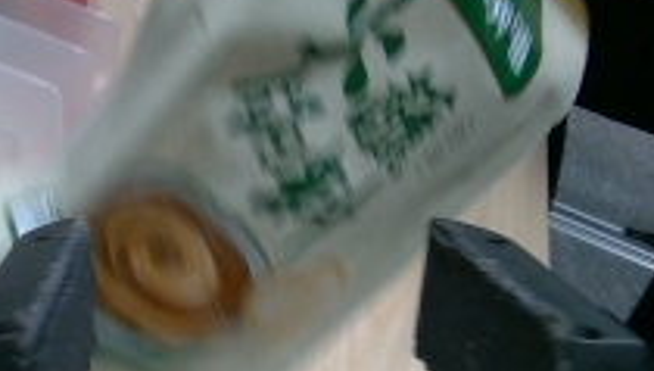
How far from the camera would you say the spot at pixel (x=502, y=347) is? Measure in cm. Roughly 8.7 cm.
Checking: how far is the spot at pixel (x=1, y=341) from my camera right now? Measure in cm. Depth: 6.6 cm.
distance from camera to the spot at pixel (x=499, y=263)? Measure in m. It's about 0.094 m away.
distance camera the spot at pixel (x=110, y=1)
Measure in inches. That's 10.8 in.
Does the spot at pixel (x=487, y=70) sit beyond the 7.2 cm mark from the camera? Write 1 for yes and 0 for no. 1
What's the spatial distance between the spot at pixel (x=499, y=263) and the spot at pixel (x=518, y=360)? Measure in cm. Best guess: 1.5 cm.
